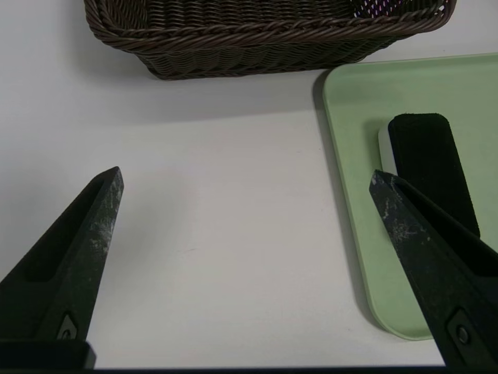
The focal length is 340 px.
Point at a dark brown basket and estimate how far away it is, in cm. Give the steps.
Pixel: (194, 38)
Opposite edges: (100, 39), (399, 39)
Size in the image = 399 - 100 = 299 px
Actual size ≈ 24.3 cm
Depth = focal length · actual size / size in the image = 340 · 24.3 / 299 = 27.6 cm
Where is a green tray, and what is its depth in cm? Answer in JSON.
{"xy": [487, 90], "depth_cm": 35.6}
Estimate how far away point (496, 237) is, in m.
0.31
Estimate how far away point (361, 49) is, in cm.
31.0
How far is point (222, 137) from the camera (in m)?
0.33
